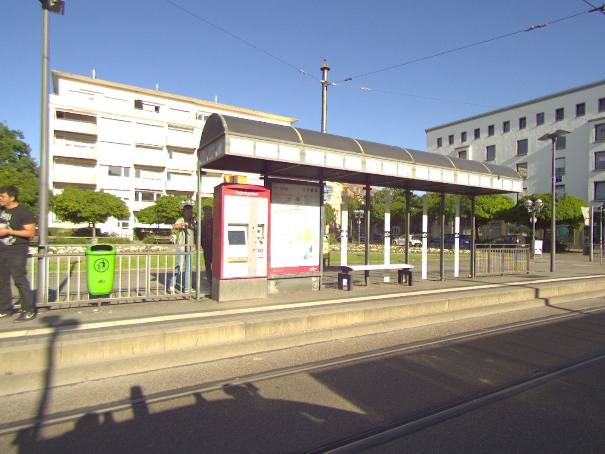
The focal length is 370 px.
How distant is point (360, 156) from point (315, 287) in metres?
2.70

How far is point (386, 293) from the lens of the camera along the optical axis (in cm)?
703

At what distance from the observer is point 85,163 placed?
4355 centimetres

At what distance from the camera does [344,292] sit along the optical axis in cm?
715

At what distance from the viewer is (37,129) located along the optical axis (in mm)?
5296

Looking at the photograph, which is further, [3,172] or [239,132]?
[3,172]

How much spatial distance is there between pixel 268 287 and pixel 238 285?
990mm

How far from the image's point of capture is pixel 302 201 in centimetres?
758

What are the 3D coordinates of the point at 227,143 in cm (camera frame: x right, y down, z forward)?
(-108, -115, 535)

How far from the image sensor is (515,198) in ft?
133

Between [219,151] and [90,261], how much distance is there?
2.42 metres

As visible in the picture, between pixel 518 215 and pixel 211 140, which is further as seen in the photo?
pixel 518 215

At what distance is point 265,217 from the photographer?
664cm

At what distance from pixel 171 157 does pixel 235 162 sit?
45395 mm

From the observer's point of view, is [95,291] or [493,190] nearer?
[95,291]

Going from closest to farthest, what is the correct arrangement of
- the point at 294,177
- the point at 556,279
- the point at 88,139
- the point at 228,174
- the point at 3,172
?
1. the point at 228,174
2. the point at 294,177
3. the point at 556,279
4. the point at 3,172
5. the point at 88,139

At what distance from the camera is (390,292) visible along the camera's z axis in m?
7.09

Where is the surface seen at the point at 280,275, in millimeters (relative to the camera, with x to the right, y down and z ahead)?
(-445, 911, 7329)

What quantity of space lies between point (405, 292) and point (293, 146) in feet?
11.1

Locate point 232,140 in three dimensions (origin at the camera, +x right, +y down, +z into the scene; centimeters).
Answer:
(-102, -120, 540)

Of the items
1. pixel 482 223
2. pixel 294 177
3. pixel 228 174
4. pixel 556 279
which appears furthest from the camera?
pixel 482 223

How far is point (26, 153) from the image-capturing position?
65.1 m

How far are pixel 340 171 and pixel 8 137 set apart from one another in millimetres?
76765
